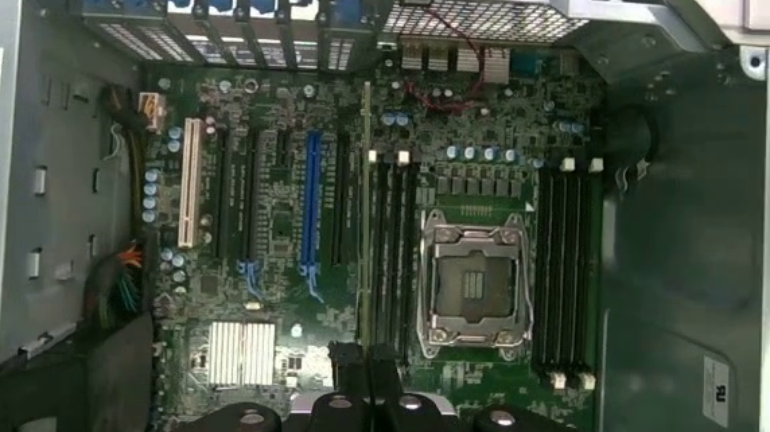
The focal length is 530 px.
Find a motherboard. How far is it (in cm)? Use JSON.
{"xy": [407, 205], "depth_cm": 36.8}
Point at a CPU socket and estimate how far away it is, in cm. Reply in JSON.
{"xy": [471, 275], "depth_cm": 36.7}
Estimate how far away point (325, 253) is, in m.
0.366
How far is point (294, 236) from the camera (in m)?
0.366
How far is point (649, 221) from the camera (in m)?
0.321
